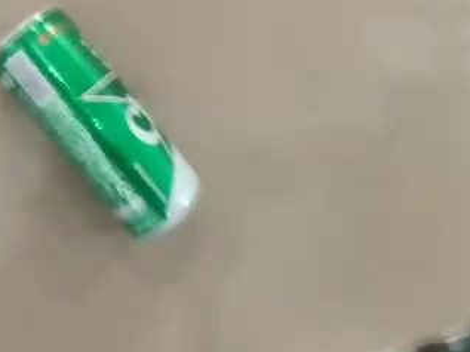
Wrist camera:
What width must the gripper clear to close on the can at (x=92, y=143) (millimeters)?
48 mm
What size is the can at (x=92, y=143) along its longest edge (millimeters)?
136 mm
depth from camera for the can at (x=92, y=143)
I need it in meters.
0.276 m
